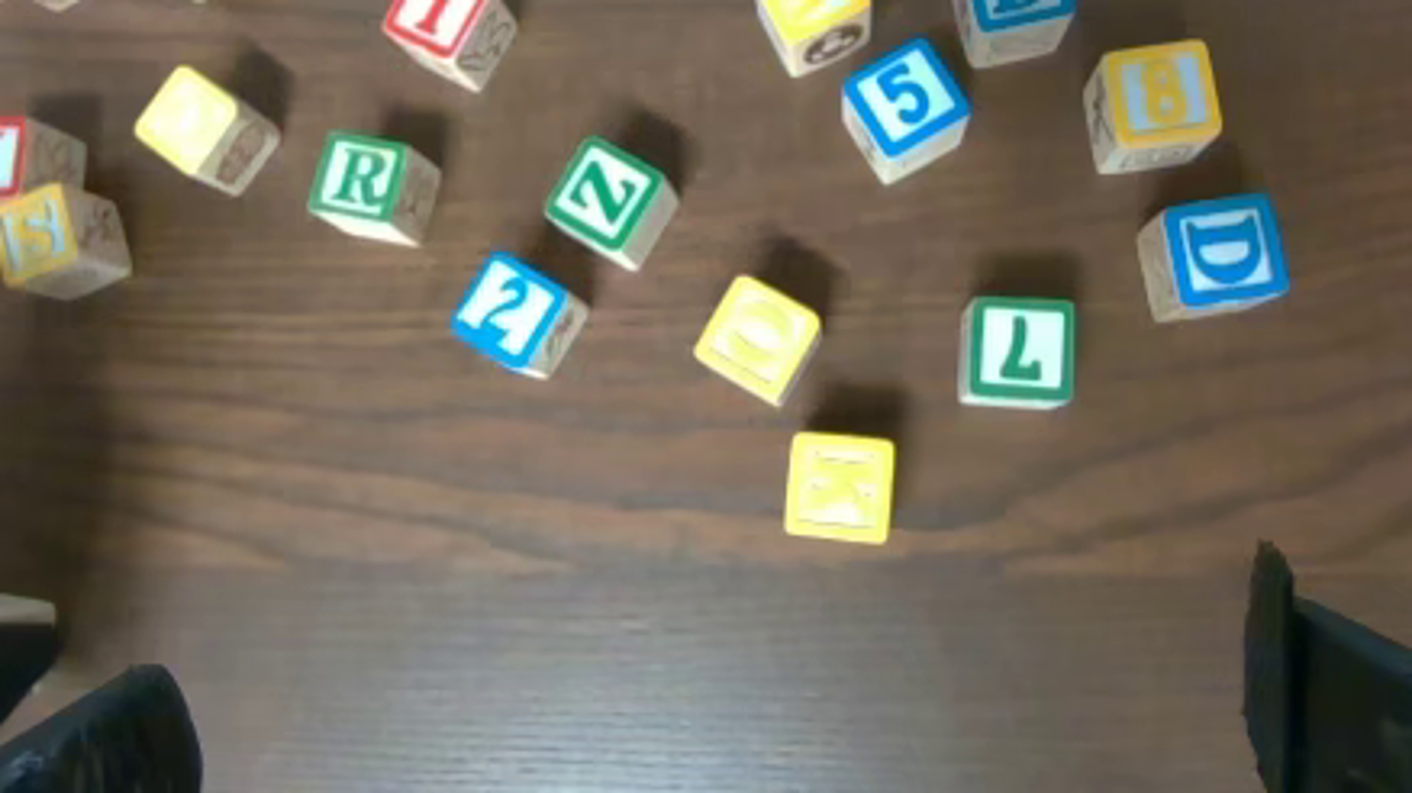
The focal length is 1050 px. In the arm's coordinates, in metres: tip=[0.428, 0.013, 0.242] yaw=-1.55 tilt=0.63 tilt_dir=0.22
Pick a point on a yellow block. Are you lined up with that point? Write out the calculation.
Yellow block: pixel (843, 469)
Spot straight below the gripper: (796, 587)
Gap right in the image ≈ 0.016 m
Gap up in the image ≈ 0.036 m
Image right, in the arm's axes = (cos(yaw), sin(yaw)) = (cos(-1.55), sin(-1.55)) = (0.021, -1.000)
Image up, in the arm's axes = (-sin(yaw), cos(yaw)) = (1.000, 0.021)
Move = gap right · image right + gap up · image up = 0.016 · (0.021, -1.000) + 0.036 · (1.000, 0.021) = (0.036, -0.015) m
Target = tip + move = (0.428, 0.013) + (0.036, -0.015) = (0.464, -0.002) m
Distance to move = √(0.036² + (-0.015)²) = 0.039 m
Lined up (within 0.02 m)? 0.039 ≥ 0.02, so no
